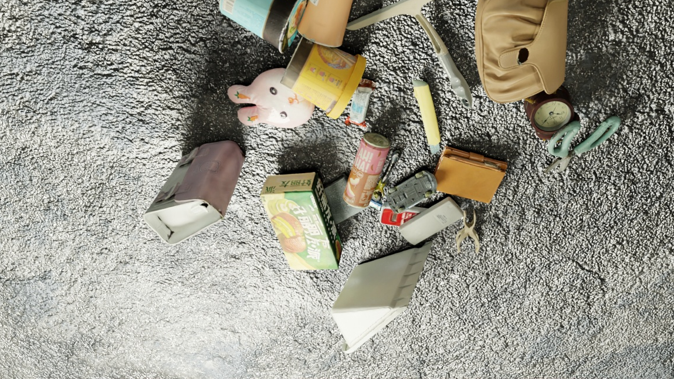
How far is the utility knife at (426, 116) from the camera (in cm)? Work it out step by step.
Edges: (418, 79), (438, 151)
Actual size across the view: about 14.2 cm
Size in pixels = sqrt((438 - 418)^2 + (151 - 79)^2) = 75 px
Focal length: about 540 px
Distance = focal length * actual size / size in pixels = 540 * 14.2 / 75 = 102.2 cm
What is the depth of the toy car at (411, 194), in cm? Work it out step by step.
Edges: (388, 205), (435, 177)
Actual size across the view: about 11.1 cm
Size in pixels = sqrt((435 - 388)^2 + (205 - 177)^2) = 55 px
Distance = focal length * actual size / size in pixels = 540 * 11.1 / 55 = 109.0 cm
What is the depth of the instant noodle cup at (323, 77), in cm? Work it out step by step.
Edges: (291, 59), (355, 91)
Actual size across the view: about 12.3 cm
Size in pixels = sqrt((355 - 291)^2 + (91 - 59)^2) = 72 px
Distance = focal length * actual size / size in pixels = 540 * 12.3 / 72 = 92.2 cm
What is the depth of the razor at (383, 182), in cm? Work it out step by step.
Edges: (395, 149), (374, 208)
Actual size across the view: about 12.8 cm
Size in pixels = sqrt((395 - 374)^2 + (208 - 149)^2) = 63 px
Distance = focal length * actual size / size in pixels = 540 * 12.8 / 63 = 109.7 cm
